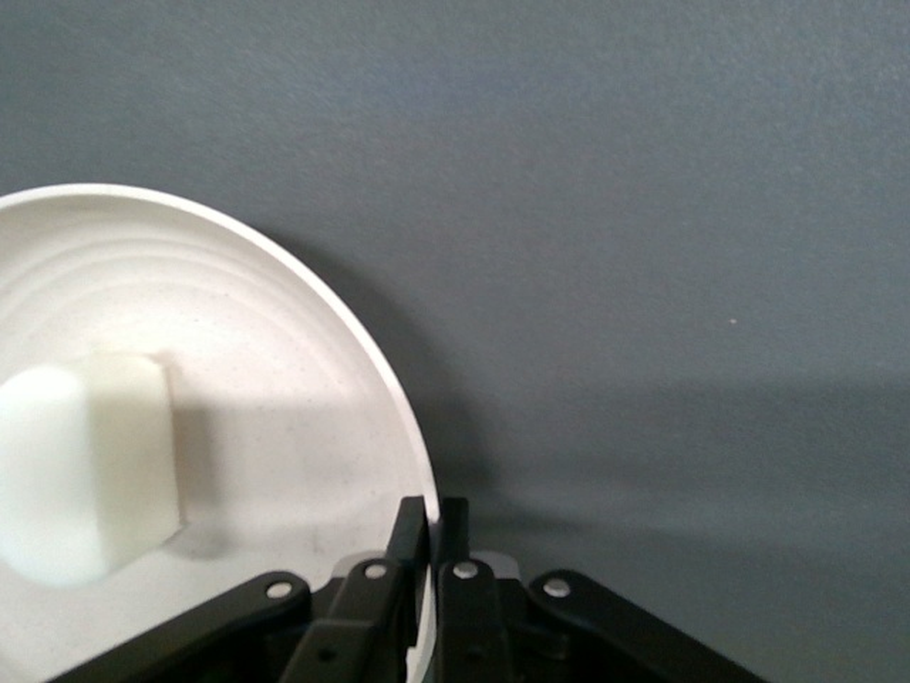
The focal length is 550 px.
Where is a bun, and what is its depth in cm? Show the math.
Pixel: (87, 470)
Edge pixels: (90, 360), (90, 582)
Size in the image = 582 − 360 = 222 px
Physical size ≈ 5.8 cm
Distance from the camera = focal length × physical size / size in the image = 550 × 5.8 / 222 = 14.4 cm
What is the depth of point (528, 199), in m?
0.16
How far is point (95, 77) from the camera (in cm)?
16.6
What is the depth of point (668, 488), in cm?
16.5
